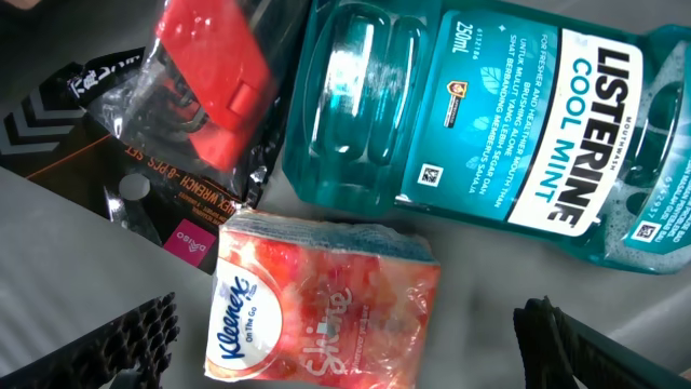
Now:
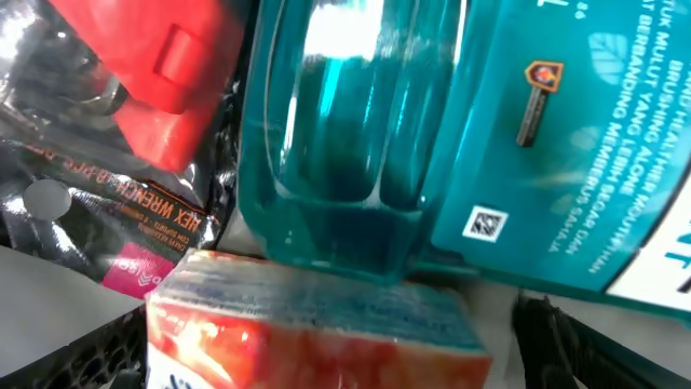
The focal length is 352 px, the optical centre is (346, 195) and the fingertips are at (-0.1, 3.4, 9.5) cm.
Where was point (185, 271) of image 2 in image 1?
[239, 218]
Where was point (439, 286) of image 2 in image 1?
[411, 234]
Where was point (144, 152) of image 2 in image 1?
[206, 157]
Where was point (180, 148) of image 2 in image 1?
[231, 155]
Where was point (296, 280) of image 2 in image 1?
[310, 227]
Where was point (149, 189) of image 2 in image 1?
[203, 183]
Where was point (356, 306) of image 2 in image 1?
[354, 240]
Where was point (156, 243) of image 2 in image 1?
[203, 221]
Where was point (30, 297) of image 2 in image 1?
[115, 256]
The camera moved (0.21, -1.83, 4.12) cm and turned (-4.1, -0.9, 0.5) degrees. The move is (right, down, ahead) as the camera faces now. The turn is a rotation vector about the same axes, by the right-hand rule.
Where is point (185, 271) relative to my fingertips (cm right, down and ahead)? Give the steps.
In image 1: (239, 218)
Lens distortion: small
With the camera's turn undone = (239, 218) rotated by (4.1, 0.9, -0.5) degrees = (245, 194)
Parallax in y = 194 - 271 = -77 px
Pixels from centre = 194 - 195 = -1 px
Depth = (focal length × move down - pixels from centre × move ahead) / parallax = (352 × (-1.83) - (-1) × 4.12) / (-77) = (-644.16 - (-4.12)) / (-77) = -640.04 / (-77) = 8.3 cm
Right of the camera = (x - centre x) × depth / focal length = (185 - 346) × 8.3 / 352 = -3.8 cm
Down from the camera = (y - centre y) × depth / focal length = (271 - 195) × 8.3 / 352 = 1.8 cm
Offset = (right, down, depth) - fingertips = (-3.8, 1.8, 8.3) - (-0.1, 3.4, 9.5) = (-3.7, -1.6, -1.2) cm
Would the fingertips close on that exact spot? no
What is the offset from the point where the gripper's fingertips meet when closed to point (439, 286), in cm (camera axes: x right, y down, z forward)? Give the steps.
In image 1: (411, 234)
Lens distortion: small
With the camera's turn undone = (411, 234) rotated by (4.1, 0.9, -0.5) degrees = (417, 208)
Parallax in y = 208 - 286 = -78 px
Pixels from centre = 208 - 195 = 13 px
Depth = (focal length × move down - pixels from centre × move ahead) / parallax = (352 × (-1.83) - 13 × 4.12) / (-78) = (-644.16 - 53.56) / (-78) = -697.72 / (-78) = 8.9 cm
Right of the camera = (x - centre x) × depth / focal length = (439 - 346) × 8.9 / 352 = 2.4 cm
Down from the camera = (y - centre y) × depth / focal length = (286 - 195) × 8.9 / 352 = 2.3 cm
Offset = (right, down, depth) - fingertips = (2.4, 2.3, 8.9) - (-0.1, 3.4, 9.5) = (2.5, -1.1, -0.6) cm
Would the fingertips close on that exact spot? maybe
